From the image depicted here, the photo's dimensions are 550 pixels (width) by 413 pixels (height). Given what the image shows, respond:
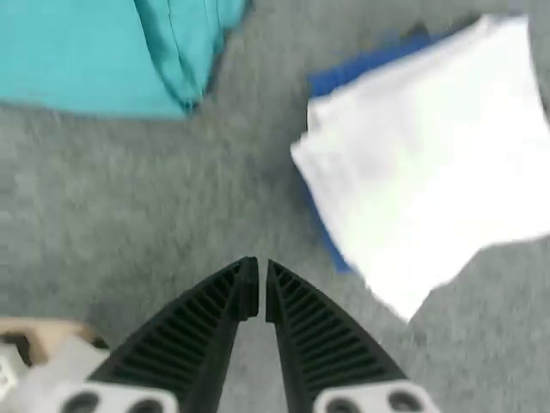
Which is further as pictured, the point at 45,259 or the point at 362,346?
the point at 45,259

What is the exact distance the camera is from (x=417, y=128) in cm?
23.7

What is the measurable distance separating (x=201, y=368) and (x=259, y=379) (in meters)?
0.225

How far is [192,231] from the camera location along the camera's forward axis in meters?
0.266

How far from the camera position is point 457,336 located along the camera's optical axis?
1.128ft

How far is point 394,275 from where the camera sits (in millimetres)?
257

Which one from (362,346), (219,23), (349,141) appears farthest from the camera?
(219,23)

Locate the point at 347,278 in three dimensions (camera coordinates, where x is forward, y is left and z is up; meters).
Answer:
(0.305, -0.050, -0.056)

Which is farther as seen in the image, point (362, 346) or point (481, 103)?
point (481, 103)

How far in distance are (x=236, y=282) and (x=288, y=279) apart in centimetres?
1.7

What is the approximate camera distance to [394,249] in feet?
0.830

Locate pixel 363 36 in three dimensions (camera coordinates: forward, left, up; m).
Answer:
(0.287, -0.059, 0.125)

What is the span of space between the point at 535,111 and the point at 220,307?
0.262 meters

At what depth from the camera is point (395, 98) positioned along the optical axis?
0.229 meters

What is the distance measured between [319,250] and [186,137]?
12.7 cm

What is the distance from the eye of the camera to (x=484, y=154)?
25.5 centimetres

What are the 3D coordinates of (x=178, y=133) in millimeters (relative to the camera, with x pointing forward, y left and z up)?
(257, 70, 48)

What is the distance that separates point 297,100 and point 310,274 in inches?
5.11

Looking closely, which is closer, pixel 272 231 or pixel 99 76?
pixel 99 76

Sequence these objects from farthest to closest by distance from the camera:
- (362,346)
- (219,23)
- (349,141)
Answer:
1. (219,23)
2. (349,141)
3. (362,346)

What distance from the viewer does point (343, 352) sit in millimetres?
90

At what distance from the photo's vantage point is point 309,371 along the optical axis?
0.084 meters

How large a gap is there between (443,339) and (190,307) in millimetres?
300
